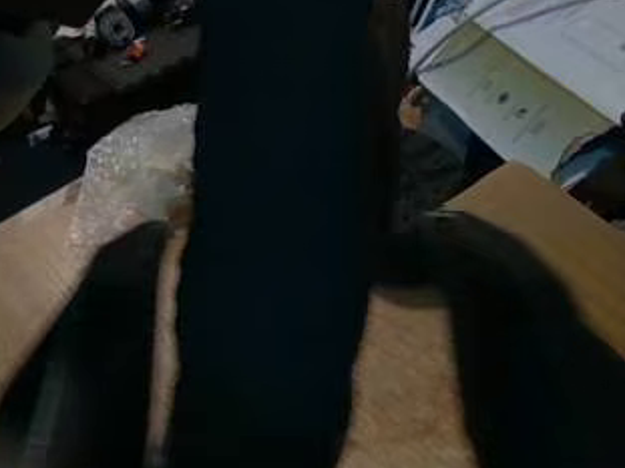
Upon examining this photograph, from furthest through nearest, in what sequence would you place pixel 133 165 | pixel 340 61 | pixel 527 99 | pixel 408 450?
pixel 133 165, pixel 527 99, pixel 408 450, pixel 340 61

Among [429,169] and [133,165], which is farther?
[133,165]

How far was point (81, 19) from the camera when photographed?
0.106 meters

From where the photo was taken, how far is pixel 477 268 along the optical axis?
0.082 m

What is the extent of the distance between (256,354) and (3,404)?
0.078ft

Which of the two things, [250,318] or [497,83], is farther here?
[497,83]

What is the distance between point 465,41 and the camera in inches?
18.30

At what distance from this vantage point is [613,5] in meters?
0.423

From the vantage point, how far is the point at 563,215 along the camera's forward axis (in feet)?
1.126

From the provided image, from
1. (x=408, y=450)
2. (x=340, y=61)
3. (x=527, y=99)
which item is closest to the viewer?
(x=340, y=61)

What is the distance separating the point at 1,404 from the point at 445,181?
1.237ft

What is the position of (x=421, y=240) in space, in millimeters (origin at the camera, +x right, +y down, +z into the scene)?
(10, 0, 81)

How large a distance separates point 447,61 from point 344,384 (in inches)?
16.64

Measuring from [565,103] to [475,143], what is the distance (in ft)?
0.188

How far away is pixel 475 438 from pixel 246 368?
0.023 metres

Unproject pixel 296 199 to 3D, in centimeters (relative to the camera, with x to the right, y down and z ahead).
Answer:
(-0.1, -0.3, 6.7)

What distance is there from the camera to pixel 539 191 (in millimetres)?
359

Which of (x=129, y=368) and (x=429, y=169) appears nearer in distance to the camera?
(x=129, y=368)

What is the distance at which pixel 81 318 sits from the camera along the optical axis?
76mm

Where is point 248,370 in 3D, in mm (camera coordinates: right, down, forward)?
(-5, 11, 68)

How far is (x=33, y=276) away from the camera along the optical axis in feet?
1.810

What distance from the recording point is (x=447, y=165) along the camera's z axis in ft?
1.456
